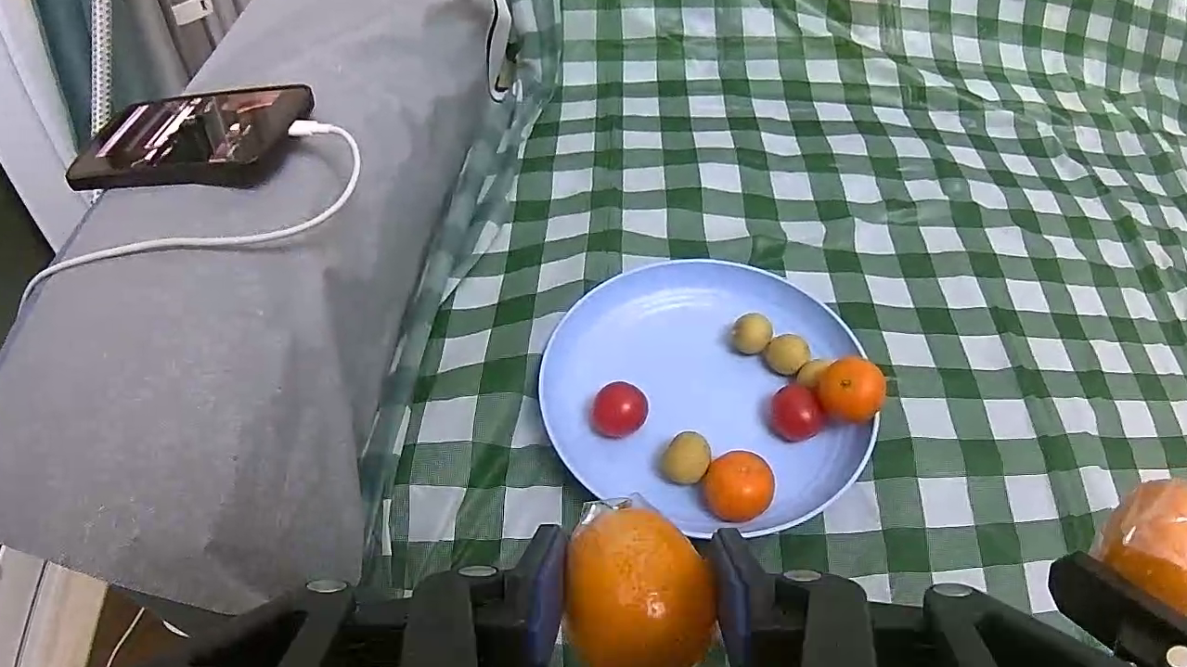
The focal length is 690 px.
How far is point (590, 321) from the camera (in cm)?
42.9
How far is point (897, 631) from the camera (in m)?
0.093
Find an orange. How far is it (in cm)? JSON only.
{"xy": [638, 596], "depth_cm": 12.4}
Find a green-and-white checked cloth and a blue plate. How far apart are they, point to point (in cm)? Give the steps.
Green-and-white checked cloth: pixel (1004, 55), depth ≈ 63.3 cm
Blue plate: pixel (653, 327), depth ≈ 43.8 cm
Gap across the image ≈ 51.3 cm
Depth gap = 63.3 − 43.8 = 19.5 cm
Total distance = √(gap across the image² + depth gap²) = √(51.3² + 19.5²) = 54.9 cm
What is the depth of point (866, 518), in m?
0.367
